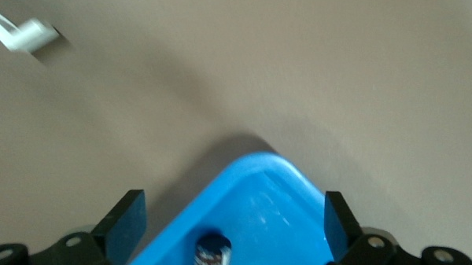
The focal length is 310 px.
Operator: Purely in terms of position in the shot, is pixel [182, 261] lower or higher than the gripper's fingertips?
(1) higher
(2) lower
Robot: (2)
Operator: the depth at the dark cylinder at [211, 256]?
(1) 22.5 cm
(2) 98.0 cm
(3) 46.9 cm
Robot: (1)
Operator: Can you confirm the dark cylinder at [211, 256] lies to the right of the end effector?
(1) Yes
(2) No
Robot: (2)
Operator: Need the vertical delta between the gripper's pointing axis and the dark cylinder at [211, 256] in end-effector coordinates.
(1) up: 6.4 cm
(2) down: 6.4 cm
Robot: (2)
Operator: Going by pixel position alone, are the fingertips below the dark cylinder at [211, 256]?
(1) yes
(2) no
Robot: (2)
